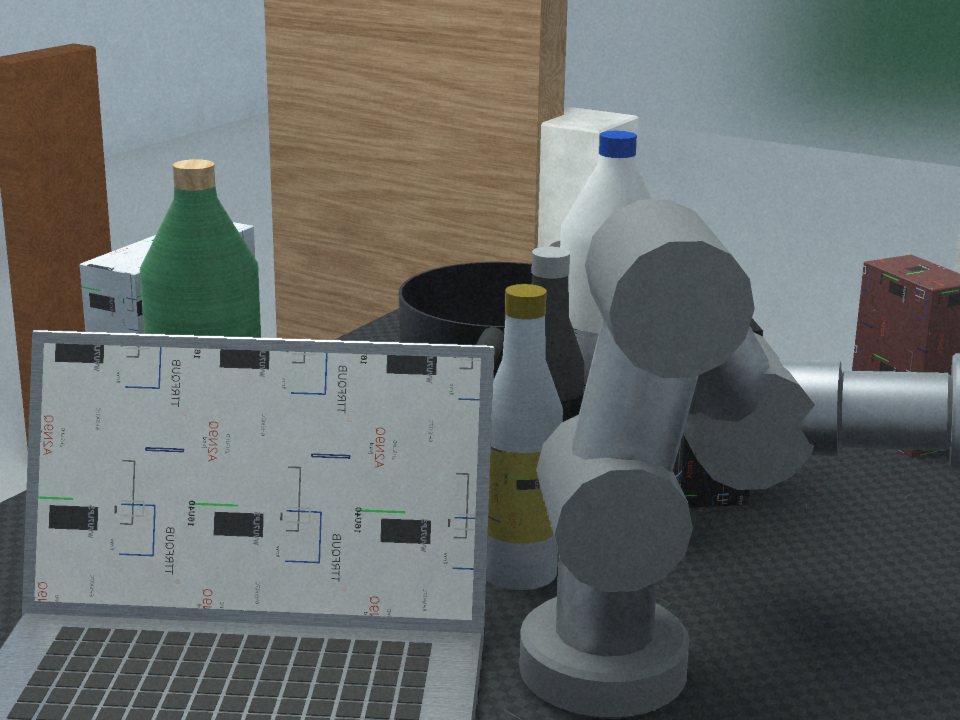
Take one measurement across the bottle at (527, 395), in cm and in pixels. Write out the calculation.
Real span ≈ 23.6 cm
Opposite edges: (521, 589), (531, 285)
Span in the image = √((531 - 521)² + (589 - 285)²) = 304 px
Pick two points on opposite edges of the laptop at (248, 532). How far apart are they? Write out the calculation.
Real span ≈ 33.3 cm
Opposite edges: (25, 525), (487, 540)
Span in the image = √((487 - 25)² + (540 - 525)²) = 462 px
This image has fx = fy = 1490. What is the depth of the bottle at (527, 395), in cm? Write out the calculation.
Distance = focal length · real span / span in the image = 1490 · 23.6 / 304 = 115.7 cm
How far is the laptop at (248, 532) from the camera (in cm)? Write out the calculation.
Distance = focal length · real span / span in the image = 1490 · 33.3 / 462 = 107.4 cm
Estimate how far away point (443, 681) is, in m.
1.003
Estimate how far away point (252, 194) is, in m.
5.010
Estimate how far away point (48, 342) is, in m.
1.078
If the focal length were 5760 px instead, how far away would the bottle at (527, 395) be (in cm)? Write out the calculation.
Distance = focal length · real span / span in the image = 5760 · 23.6 / 304 = 447.2 cm
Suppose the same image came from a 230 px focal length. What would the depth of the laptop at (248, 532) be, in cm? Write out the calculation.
Distance = focal length · real span / span in the image = 230 · 33.3 / 462 = 16.6 cm
